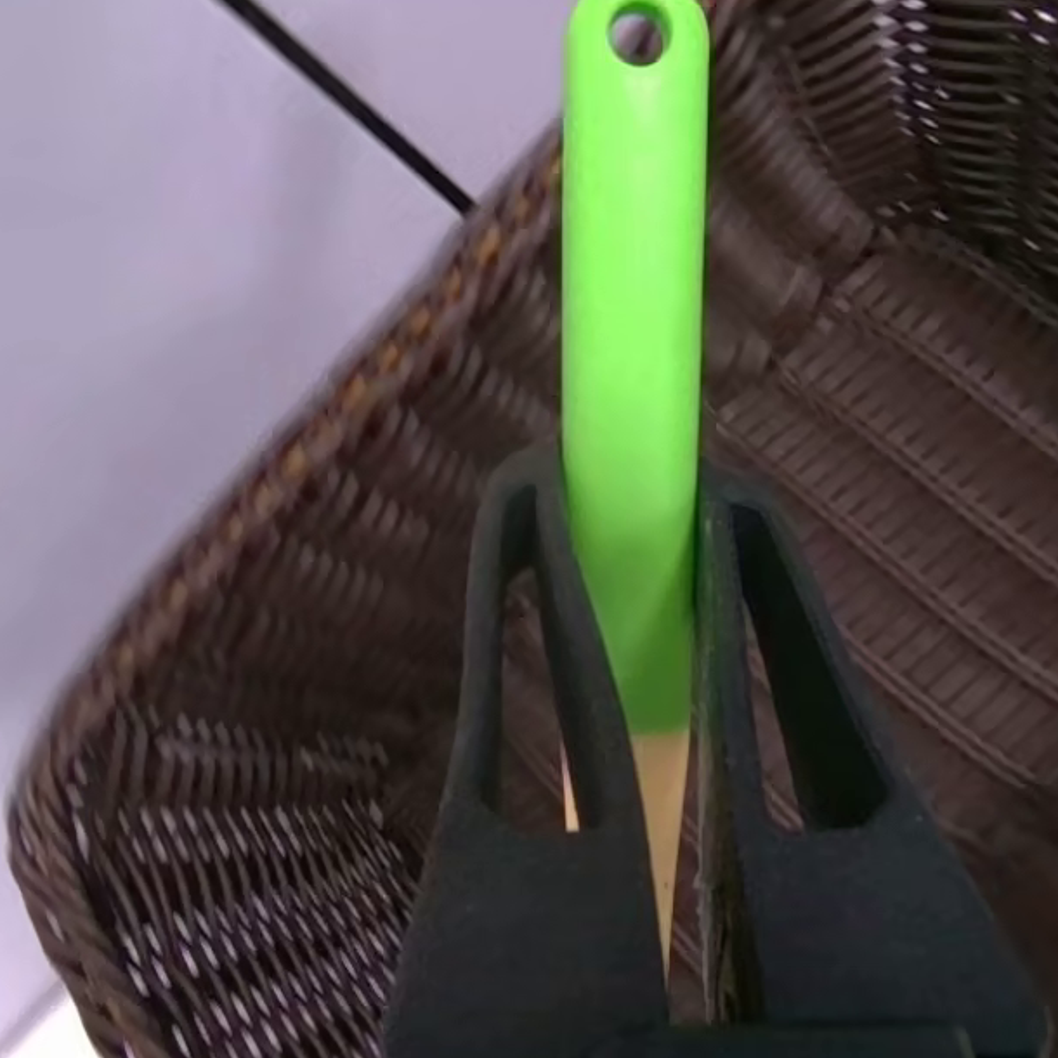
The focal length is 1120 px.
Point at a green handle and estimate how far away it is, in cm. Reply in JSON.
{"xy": [639, 106], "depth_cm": 10.8}
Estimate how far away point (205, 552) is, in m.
0.247
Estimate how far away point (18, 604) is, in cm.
24.3
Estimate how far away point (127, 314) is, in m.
0.209
